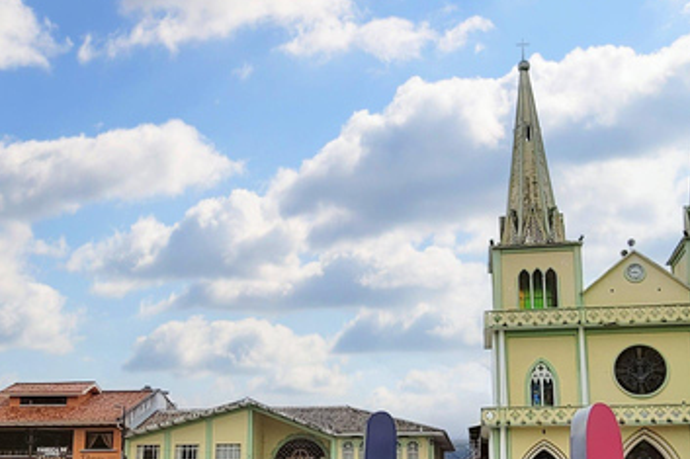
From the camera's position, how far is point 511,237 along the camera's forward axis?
40306 mm

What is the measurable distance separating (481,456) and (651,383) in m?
12.6

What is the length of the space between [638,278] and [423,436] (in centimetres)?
1189

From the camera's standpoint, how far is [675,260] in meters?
41.9

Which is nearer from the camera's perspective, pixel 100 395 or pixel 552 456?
pixel 552 456

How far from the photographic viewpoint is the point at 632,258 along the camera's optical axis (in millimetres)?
38839

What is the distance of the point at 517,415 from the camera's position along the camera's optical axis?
1426 inches

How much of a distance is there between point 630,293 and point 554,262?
3.34 meters

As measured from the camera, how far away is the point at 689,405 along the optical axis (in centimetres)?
3563

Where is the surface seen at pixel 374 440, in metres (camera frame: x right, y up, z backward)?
(0.18, -1.30, -5.55)

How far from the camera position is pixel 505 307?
1513 inches

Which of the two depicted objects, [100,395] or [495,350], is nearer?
[495,350]

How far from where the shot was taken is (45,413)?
44.5 meters

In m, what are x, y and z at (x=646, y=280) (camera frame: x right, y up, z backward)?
(12.51, -2.17, -38.54)

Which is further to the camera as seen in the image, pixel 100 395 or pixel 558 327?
pixel 100 395

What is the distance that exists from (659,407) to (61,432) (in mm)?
27567

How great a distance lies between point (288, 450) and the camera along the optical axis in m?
43.3

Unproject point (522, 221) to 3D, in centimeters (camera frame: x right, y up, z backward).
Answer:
(774, 28, -4038)

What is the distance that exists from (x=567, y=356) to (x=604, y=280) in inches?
146

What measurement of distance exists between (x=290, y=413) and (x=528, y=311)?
13.7 meters

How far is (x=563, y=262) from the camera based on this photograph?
38.8m
